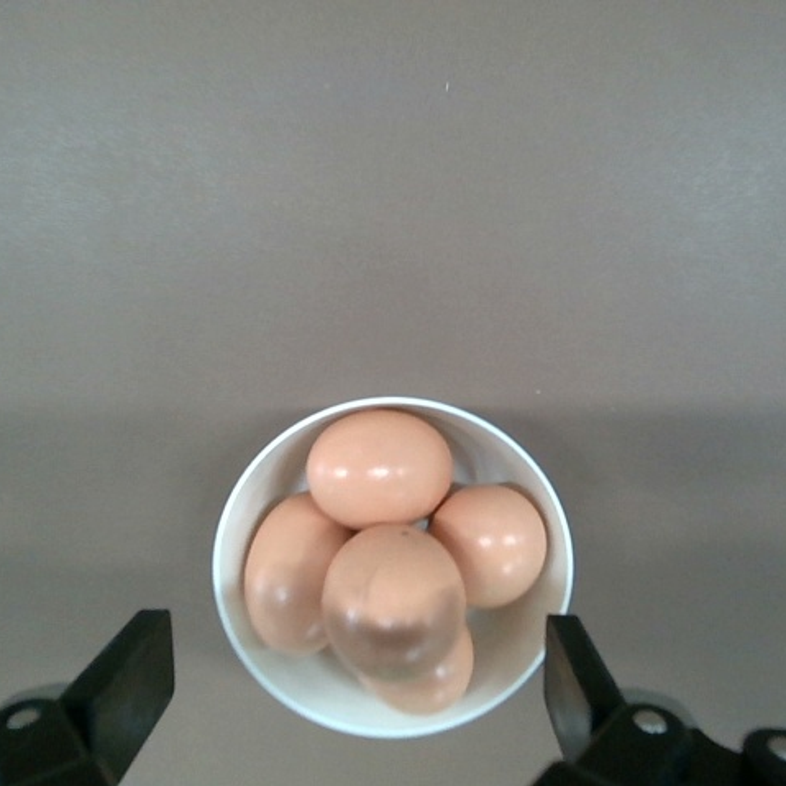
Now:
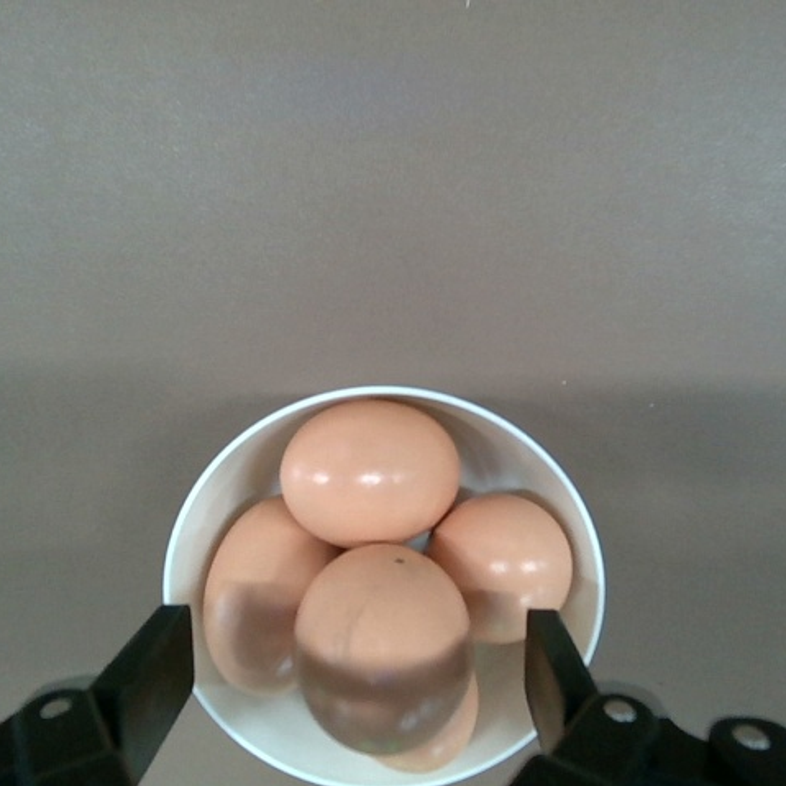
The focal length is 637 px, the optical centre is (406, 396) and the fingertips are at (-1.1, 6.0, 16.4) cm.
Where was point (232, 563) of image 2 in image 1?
[267, 546]
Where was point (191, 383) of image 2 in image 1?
[226, 401]
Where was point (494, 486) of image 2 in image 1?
[483, 480]
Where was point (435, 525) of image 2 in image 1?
[434, 510]
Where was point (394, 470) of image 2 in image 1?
[399, 465]
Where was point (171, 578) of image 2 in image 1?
[219, 560]
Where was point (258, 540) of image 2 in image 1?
[288, 527]
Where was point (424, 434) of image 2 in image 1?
[422, 436]
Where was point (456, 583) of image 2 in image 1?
[452, 555]
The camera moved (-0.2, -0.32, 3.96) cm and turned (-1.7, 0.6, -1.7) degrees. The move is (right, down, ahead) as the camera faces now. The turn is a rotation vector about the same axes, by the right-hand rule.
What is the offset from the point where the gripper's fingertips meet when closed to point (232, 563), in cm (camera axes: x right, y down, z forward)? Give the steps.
In image 1: (267, 546)
Lens distortion: small
Corrected for the turn = (267, 546) rotated by (1.7, -0.6, 1.7) degrees = (257, 522)
Parallax in y = 522 - 563 = -41 px
Pixels from centre = 522 - 396 = 126 px
Depth = (focal length × move down - pixels from centre × move ahead) / parallax = (637 × (-0.32) - 126 × 3.96) / (-41) = (-203.84 - 498.96) / (-41) = -702.8 / (-41) = 17.1 cm
Right of the camera = (x - centre x) × depth / focal length = (232 - 406) × 17.1 / 637 = -4.7 cm
Down from the camera = (y - centre y) × depth / focal length = (563 - 396) × 17.1 / 637 = 4.5 cm
From the fingertips = (right, down, depth) - fingertips = (-4.7, 4.5, 17.1) - (-1.1, 6.0, 16.4) = (-3.6, -1.5, 0.7) cm
Between the fingers? maybe
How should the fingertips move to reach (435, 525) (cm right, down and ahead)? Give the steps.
In image 1: (434, 510)
Lens distortion: small
Corrected for the turn = (434, 510) rotated by (1.7, -0.6, 1.7) degrees = (424, 491)
Parallax in y = 491 - 525 = -34 px
Pixels from centre = 491 - 396 = 95 px
Depth = (focal length × move down - pixels from centre × move ahead) / parallax = (637 × (-0.32) - 95 × 3.96) / (-34) = (-203.84 - 376.2) / (-34) = -580.04 / (-34) = 17.1 cm
Right of the camera = (x - centre x) × depth / focal length = (435 - 406) × 17.1 / 637 = 0.8 cm
Down from the camera = (y - centre y) × depth / focal length = (525 - 396) × 17.1 / 637 = 3.5 cm
From the fingertips = (right, down, depth) - fingertips = (0.8, 3.5, 17.1) - (-1.1, 6.0, 16.4) = (1.9, -2.5, 0.7) cm
Between the fingers? no
